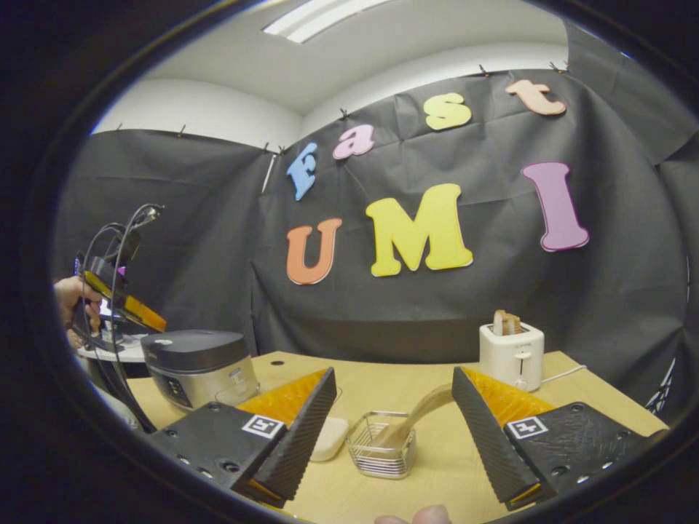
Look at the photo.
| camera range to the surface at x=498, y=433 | 5.2 cm. |
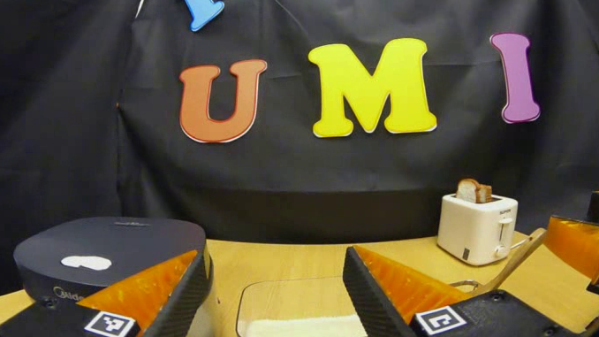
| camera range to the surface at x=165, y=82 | 89.3 cm. |
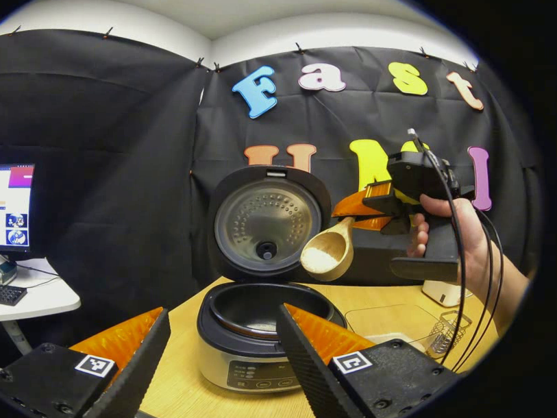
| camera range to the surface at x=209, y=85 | 108.6 cm. |
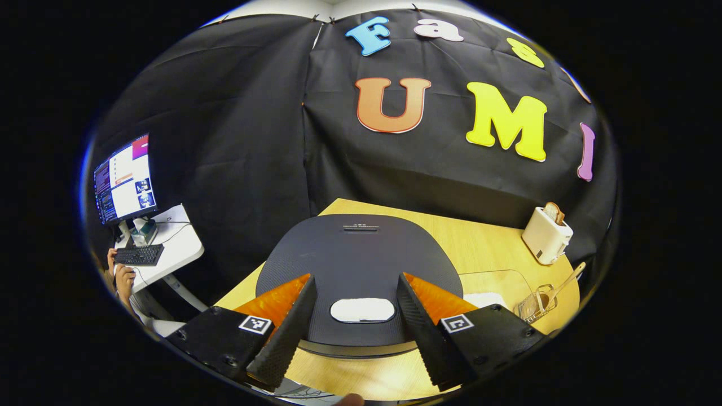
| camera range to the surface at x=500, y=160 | 47.1 cm. |
